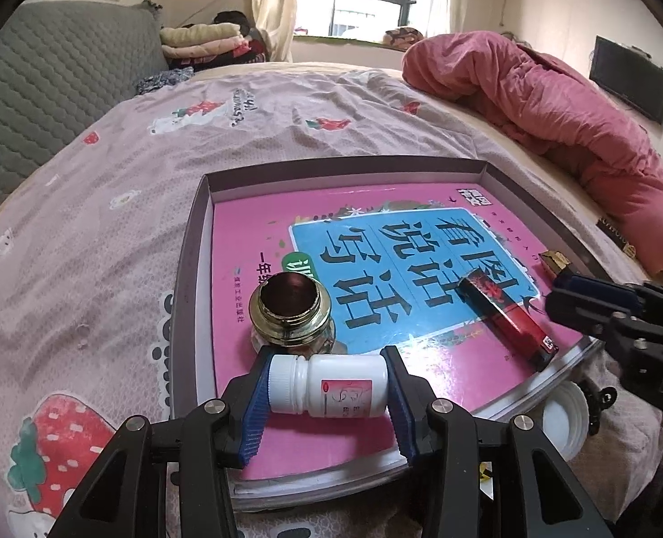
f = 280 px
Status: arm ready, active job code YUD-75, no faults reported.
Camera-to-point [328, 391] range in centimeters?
9.6cm
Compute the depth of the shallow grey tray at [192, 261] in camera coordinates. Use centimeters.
14.7cm
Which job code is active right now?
YUD-75
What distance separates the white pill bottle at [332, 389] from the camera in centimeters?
9.6cm
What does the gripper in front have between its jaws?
a small white bottle
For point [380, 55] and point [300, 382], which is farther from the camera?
point [380, 55]
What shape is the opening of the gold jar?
The opening of the gold jar is round.
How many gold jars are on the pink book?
just one
